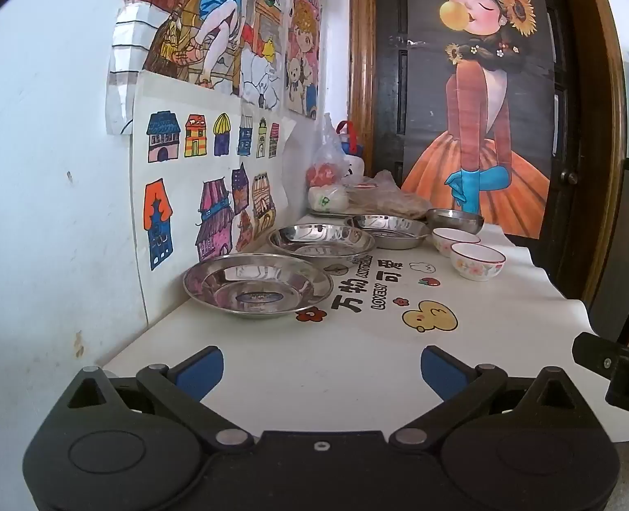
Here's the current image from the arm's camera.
Q1. The spot at pixel (92, 395) vs the counter at (360, 361), which is nearer the lens?
A1. spot at pixel (92, 395)

Q2. How distant is the spot at pixel (393, 331) from the spot at pixel (540, 121) in mm? Digits only.
A2. 1117

Q3. The spot at pixel (232, 98) further away than the spot at pixel (98, 269)?
A3. yes

Q4. What's the z-distance of the spot at pixel (499, 74) from the camera in mm? Digits only.
A4. 817

Q5. Compare the depth of the spot at pixel (540, 121) and the spot at pixel (311, 121); which is closer to the camera?
A5. spot at pixel (311, 121)

Q6. How long would a straight line from the counter at (360, 361) to the spot at pixel (92, 395) be in mm? Digits only.
A6. 199

Q7. Between the spot at pixel (98, 269) and the spot at pixel (232, 98), what's the distance in mm? Digits only.
A7. 262

Q8. How far is the spot at pixel (311, 121) away from the spot at pixel (499, 74) in mm? Digits only.
A8. 770

